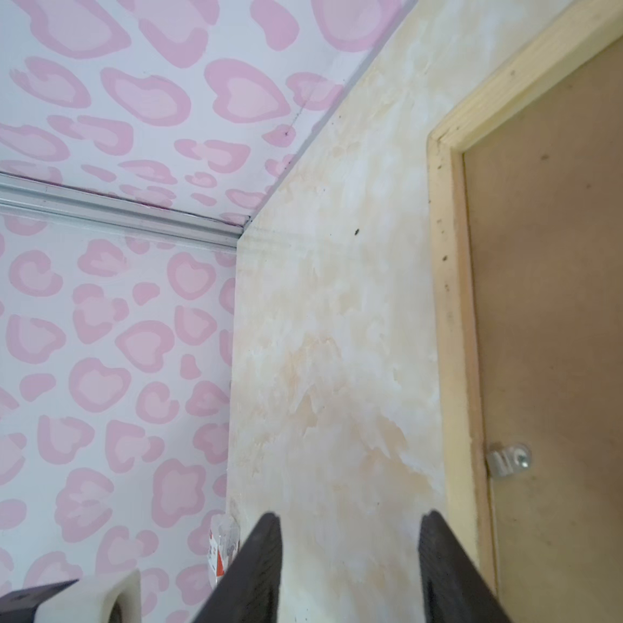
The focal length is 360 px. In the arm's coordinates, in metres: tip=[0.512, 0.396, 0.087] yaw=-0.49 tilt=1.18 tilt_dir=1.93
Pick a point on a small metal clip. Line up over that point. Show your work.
Small metal clip: pixel (511, 460)
Where the gripper would land: (506, 499)
Error right in the image ≈ 0.003 m
Error up in the image ≈ 0.013 m
Image right, in the arm's axes = (cos(yaw), sin(yaw)) = (cos(-0.49), sin(-0.49)) = (0.882, -0.471)
Image up, in the arm's axes = (-sin(yaw), cos(yaw)) = (0.471, 0.882)
Move = error right × image right + error up × image up = 0.003 × (0.882, -0.471) + 0.013 × (0.471, 0.882) = (0.009, 0.010) m
Target = tip + move = (0.512, 0.396) + (0.009, 0.010) = (0.521, 0.406) m
Distance to move = √(0.009² + 0.010²) = 0.013 m
Lined up to begin with (within 0.02 m)? 0.013 < 0.02, so yes
